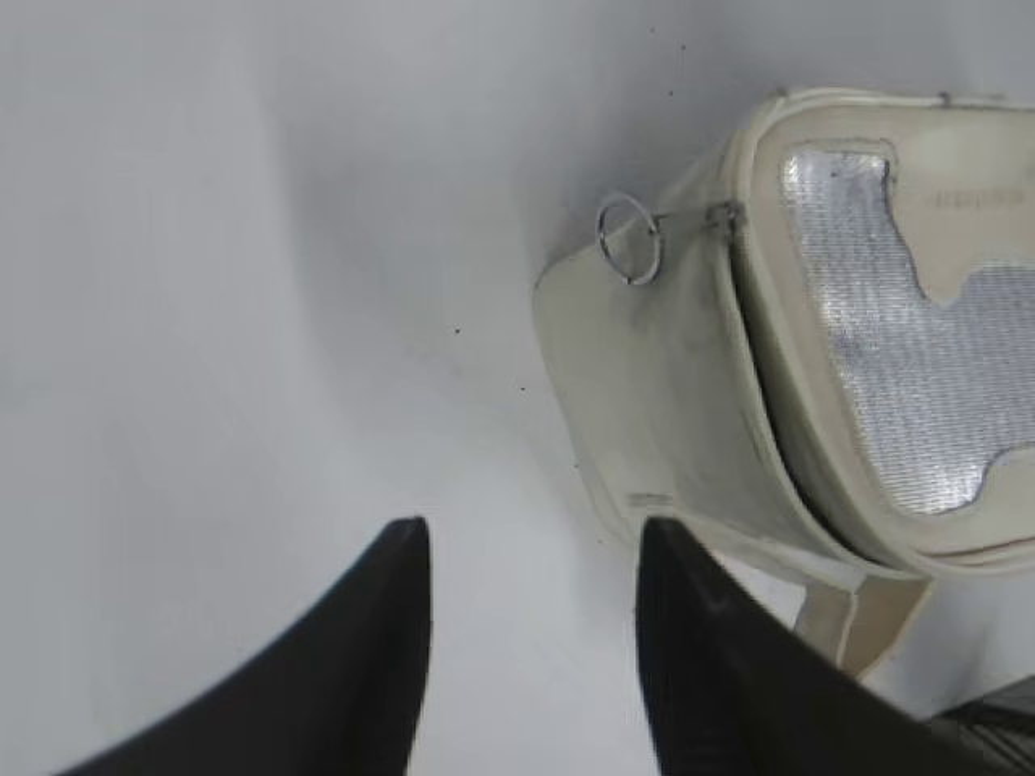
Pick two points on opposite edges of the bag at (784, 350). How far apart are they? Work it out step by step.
Actual size ≈ 15.9 cm
Endpoints: (784, 96), (784, 577)
Size in pixels = 577 - 96 = 481 px
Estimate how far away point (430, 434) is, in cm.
31.7
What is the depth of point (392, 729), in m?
0.09
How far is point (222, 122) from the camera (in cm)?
31.5
